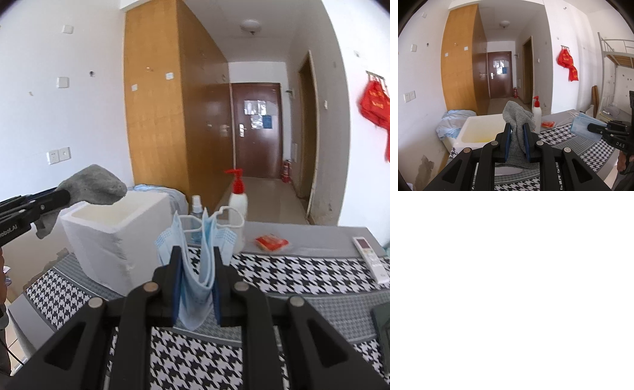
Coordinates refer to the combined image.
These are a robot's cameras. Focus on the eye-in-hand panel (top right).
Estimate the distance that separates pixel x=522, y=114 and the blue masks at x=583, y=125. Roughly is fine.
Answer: Roughly 15 centimetres.
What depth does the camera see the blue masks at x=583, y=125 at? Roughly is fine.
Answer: Its depth is about 16 centimetres.
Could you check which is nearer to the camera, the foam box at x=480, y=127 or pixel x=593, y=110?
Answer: The foam box at x=480, y=127 is in front.
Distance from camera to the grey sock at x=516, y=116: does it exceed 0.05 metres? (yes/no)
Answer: Yes
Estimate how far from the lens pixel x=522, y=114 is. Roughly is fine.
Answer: Pixel x=522, y=114 sits about 13 centimetres away.
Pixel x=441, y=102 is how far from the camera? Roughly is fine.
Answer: I'd estimate 106 centimetres.
